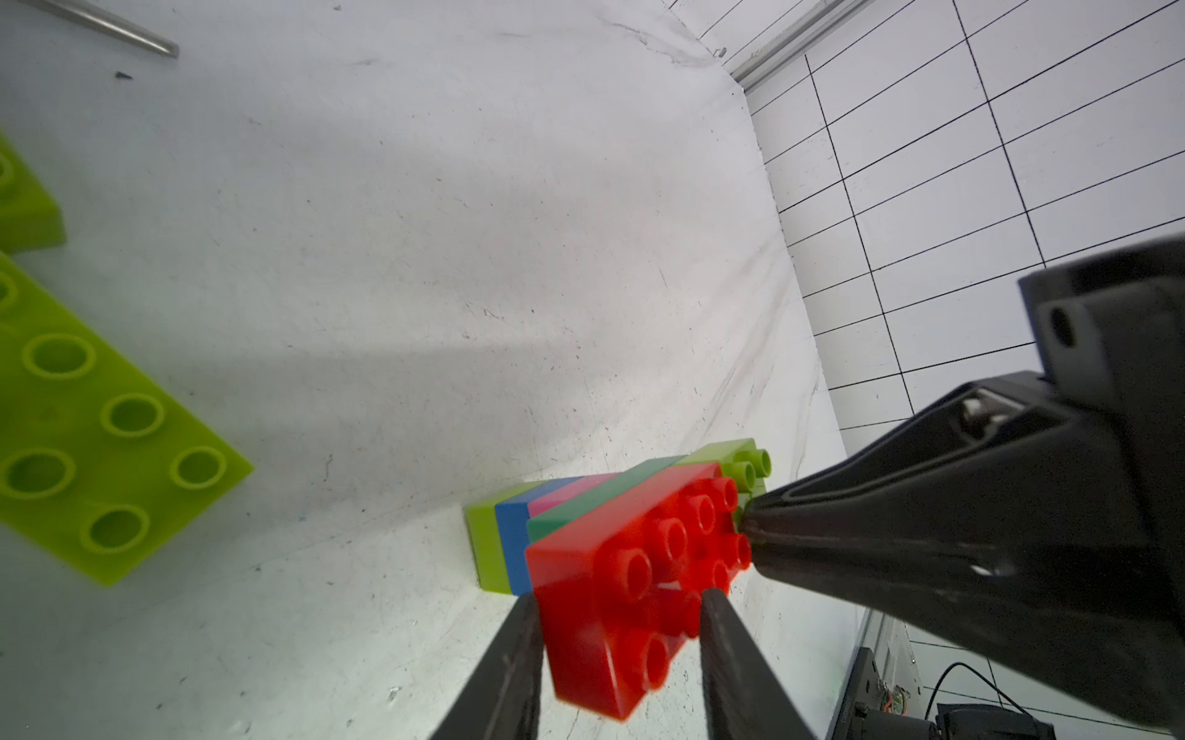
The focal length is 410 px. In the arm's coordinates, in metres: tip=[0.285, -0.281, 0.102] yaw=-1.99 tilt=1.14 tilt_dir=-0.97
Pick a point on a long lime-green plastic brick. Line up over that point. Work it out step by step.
Long lime-green plastic brick: pixel (479, 512)
Spot straight below the gripper: (613, 607)
Error right in the image: about 0.009 m (measured in the arm's xy plane; from this camera angle, the point appears left of the landing spot)
Error up in the image: about 0.026 m
Image right, in the arm's axes = (cos(yaw), sin(yaw)) = (cos(-1.99), sin(-1.99)) = (-0.407, -0.913)
Image up, in the arm's axes = (-sin(yaw), cos(yaw)) = (0.913, -0.407)
Move = error right * image right + error up * image up = 0.009 * (-0.407, -0.913) + 0.026 * (0.913, -0.407) = (0.020, -0.019) m
Goal = tip + move = (0.285, -0.281) + (0.020, -0.019) = (0.305, -0.300) m
Distance to move = sqrt(0.020^2 + (-0.019)^2) = 0.028 m
Lined up already (within 0.02 m)? 0.028 >= 0.02, so no
